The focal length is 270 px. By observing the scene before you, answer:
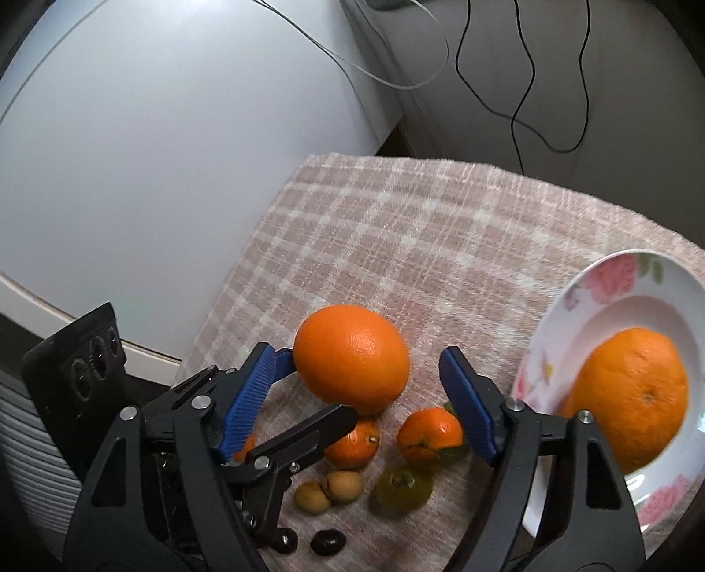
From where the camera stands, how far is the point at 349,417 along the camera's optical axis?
0.112 metres

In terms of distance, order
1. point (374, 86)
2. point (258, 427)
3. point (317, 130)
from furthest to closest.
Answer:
point (374, 86)
point (317, 130)
point (258, 427)

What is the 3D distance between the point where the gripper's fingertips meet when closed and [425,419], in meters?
0.055

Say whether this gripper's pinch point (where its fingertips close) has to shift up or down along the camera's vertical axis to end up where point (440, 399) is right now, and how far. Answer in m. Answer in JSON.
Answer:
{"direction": "down", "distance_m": 0.039}

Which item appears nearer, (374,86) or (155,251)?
(155,251)

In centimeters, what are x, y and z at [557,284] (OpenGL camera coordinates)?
(13.4, -0.4, -14.3)

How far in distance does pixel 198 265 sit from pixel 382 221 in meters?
0.238

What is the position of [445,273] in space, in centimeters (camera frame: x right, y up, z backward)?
(6.5, 0.4, -18.6)

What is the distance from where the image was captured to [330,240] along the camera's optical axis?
0.254 metres

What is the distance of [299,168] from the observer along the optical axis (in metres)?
0.339

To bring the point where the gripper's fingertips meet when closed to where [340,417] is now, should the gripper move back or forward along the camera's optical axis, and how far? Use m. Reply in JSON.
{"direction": "back", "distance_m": 0.020}

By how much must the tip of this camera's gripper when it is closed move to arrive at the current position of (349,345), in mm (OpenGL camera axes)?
(-4, 1, -12)

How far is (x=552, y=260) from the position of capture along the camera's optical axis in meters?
0.150

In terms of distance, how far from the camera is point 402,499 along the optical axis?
0.109m

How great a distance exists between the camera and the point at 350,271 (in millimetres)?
227

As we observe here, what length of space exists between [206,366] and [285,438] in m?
0.218

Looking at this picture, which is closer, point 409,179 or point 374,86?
point 409,179

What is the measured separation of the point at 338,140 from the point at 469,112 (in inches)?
9.69

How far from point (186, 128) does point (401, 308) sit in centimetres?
30.4

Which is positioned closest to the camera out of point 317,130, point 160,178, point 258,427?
point 258,427

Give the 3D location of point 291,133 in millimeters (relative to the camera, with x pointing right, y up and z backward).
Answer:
(-90, 208, -343)

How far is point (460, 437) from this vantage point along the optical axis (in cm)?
11.8

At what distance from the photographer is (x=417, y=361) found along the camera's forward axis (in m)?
0.170

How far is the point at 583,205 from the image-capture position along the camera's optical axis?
150 millimetres

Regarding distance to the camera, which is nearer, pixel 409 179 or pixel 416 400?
pixel 416 400

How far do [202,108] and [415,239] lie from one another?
11.34 inches

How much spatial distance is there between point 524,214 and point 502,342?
99 millimetres
